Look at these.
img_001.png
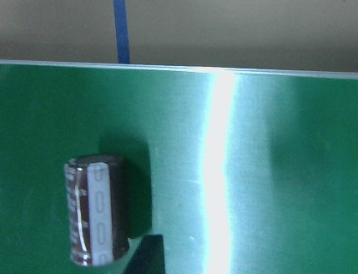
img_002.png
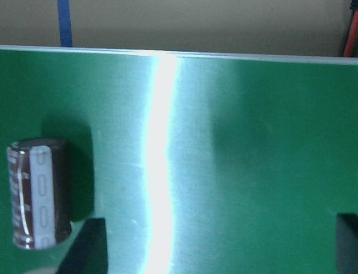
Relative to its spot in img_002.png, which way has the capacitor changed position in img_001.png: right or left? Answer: right
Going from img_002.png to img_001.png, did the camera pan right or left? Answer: left
